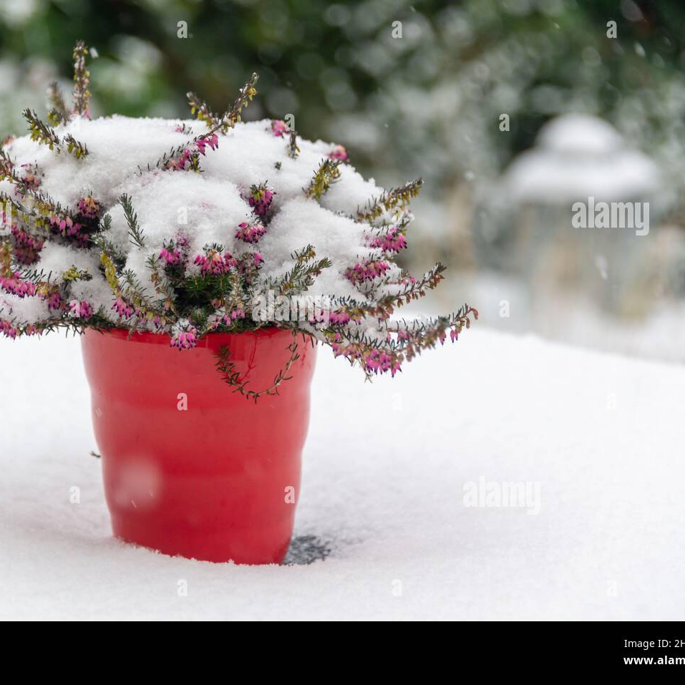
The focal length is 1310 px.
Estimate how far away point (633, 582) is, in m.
0.73
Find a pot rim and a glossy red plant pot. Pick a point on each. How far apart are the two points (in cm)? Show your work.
Pot rim: pixel (200, 343), depth ≈ 74.1 cm
Glossy red plant pot: pixel (200, 442), depth ≈ 76.1 cm
Difference across the image ≈ 5.8 cm
Depth difference = 76.1 − 74.1 = 2.0 cm
Straight-line distance = √(difference across the image² + depth difference²) = √(5.8² + 2.0²) = 6.1 cm
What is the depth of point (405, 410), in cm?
101.0
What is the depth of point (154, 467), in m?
0.77
